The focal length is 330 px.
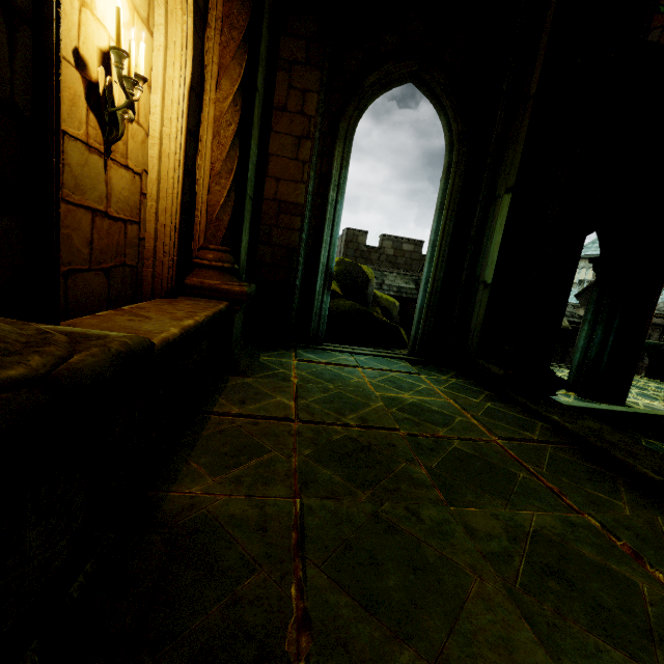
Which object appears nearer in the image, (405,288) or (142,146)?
(142,146)

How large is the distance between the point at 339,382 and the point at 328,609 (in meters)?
3.29

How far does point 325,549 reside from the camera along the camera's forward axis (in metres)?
1.81

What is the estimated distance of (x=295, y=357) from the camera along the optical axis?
5.65 m

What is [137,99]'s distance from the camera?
9.04 ft

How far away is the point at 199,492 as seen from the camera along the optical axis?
2148mm

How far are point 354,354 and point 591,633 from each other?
16.3 feet

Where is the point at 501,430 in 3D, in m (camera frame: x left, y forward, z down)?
(-1.94, 3.80, 1.12)

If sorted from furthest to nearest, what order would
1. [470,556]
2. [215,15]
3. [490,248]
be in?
[490,248], [215,15], [470,556]

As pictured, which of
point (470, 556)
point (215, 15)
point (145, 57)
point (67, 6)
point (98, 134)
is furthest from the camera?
point (215, 15)

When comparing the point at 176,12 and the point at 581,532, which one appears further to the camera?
the point at 176,12

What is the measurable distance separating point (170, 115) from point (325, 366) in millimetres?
3765

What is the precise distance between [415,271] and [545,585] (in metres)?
19.5

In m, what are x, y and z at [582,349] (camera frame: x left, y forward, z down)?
(-6.04, 8.01, 0.41)

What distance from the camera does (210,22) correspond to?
4.01 metres

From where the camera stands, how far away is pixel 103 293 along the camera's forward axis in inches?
114

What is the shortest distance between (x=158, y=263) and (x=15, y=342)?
3.07 m

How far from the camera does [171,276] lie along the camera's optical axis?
3.85 m

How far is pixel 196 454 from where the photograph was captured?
2.54m

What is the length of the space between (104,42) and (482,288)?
576 centimetres

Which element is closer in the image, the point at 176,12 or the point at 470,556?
the point at 470,556

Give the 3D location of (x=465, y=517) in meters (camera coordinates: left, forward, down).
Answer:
(-0.92, 2.29, 1.28)

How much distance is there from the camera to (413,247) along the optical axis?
19.9m
